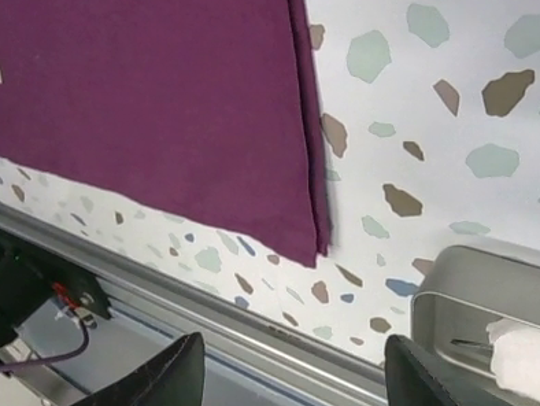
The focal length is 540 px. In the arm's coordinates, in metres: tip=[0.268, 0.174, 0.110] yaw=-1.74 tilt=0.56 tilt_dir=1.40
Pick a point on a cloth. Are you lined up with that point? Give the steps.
Cloth: at (539, 364)
Going straight down, the gripper lands at: (437, 150)
Gap right in the picture: about 0.071 m
Gap up in the picture: about -0.087 m
Picture right, in the arm's axes = (cos(yaw), sin(yaw)) = (cos(-1.74), sin(-1.74)) = (-0.168, -0.986)
Picture up, in the arm's axes = (-sin(yaw), cos(yaw)) = (0.986, -0.168)
Move = gap right * picture right + gap up * picture up = 0.071 * (-0.168, -0.986) + (-0.087) * (0.986, -0.168) = (-0.098, -0.055) m
New position = tip + move = (0.268, 0.174) + (-0.098, -0.055) = (0.170, 0.119) m
Length of the move = sqrt((-0.098)^2 + (-0.055)^2) = 0.112 m
Lined up (within 0.02 m)? 0.112 >= 0.02, so no
